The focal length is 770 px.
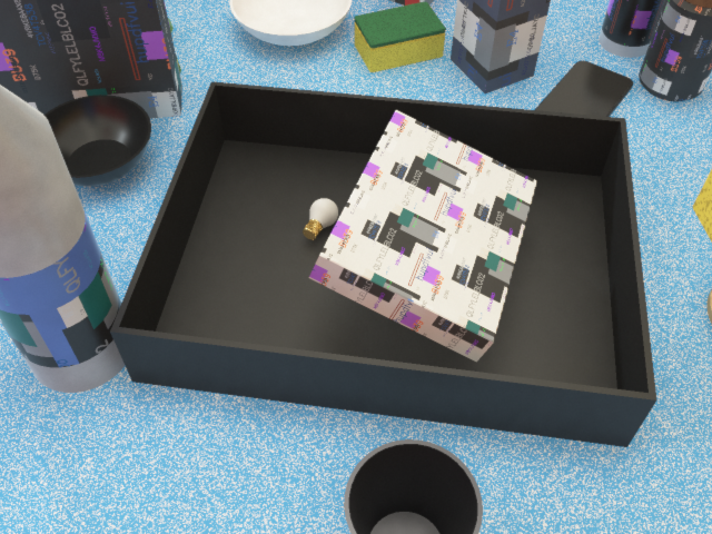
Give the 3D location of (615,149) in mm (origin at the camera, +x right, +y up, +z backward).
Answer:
(244, 110, -734)

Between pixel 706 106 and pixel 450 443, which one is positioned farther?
pixel 706 106

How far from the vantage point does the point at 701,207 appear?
52.7cm

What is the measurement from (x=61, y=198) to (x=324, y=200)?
27.9 centimetres

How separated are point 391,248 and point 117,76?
1.268 ft

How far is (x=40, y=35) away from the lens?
747 millimetres

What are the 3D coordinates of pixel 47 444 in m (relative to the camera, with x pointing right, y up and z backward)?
(-0.243, -0.140, -0.604)

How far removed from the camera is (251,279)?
702 millimetres

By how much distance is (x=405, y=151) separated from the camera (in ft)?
2.187

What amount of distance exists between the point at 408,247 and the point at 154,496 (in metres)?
0.269

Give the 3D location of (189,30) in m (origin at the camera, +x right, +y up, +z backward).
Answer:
(-0.204, 0.289, -0.944)

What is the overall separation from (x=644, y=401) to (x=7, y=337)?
1.706 feet

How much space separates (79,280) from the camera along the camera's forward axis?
1.799ft

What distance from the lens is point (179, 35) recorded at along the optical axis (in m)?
0.939

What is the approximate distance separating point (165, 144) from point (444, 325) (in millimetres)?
402

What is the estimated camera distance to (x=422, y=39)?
34.60 inches

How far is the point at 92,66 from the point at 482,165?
0.407m

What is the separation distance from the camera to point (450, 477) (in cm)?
51.7

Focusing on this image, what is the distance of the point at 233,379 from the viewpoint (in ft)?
2.007
